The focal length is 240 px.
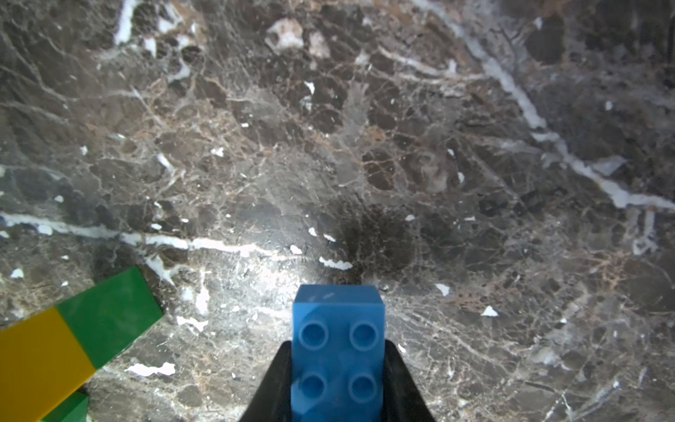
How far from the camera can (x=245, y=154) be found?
11.8cm

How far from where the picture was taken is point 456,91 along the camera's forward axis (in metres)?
0.11

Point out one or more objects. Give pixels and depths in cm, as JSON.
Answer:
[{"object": "blue lego brick", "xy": [338, 351], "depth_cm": 8.1}]

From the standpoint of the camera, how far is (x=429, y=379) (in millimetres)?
138

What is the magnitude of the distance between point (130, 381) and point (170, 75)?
0.17m

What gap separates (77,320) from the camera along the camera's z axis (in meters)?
0.10

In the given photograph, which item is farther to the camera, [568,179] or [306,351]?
[568,179]

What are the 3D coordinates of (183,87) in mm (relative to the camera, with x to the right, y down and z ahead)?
(-72, -57, 113)

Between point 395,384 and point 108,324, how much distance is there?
0.435ft

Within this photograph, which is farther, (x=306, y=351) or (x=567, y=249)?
(x=567, y=249)

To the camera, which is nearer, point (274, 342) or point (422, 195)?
point (422, 195)

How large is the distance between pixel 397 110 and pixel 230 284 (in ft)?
0.40

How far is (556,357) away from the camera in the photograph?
0.428 feet

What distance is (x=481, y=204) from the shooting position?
11.6 cm

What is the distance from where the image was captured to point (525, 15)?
9.9 cm

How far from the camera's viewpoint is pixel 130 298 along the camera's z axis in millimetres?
125

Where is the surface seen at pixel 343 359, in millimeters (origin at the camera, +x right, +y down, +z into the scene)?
(3, 45, 81)

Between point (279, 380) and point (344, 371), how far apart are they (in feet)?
0.07
